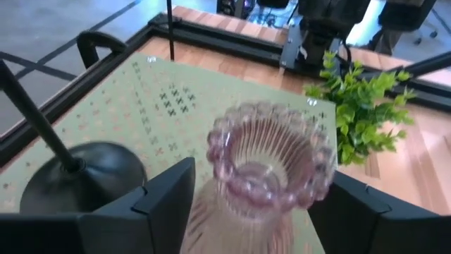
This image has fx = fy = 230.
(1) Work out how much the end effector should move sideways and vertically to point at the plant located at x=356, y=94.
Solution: 11.9 cm right / 1.1 cm up
